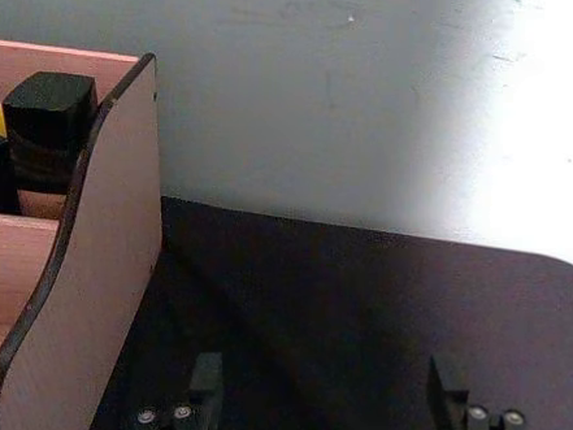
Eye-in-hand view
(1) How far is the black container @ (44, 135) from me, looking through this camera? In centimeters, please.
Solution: 20.5 cm.
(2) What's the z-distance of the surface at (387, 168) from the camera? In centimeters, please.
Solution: 39.1 cm.
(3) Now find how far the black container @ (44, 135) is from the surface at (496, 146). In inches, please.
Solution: 11.9 in.
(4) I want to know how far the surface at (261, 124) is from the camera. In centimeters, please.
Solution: 37.9 cm.
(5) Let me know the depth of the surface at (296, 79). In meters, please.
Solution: 0.357 m.
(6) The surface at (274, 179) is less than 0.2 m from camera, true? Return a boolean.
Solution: False
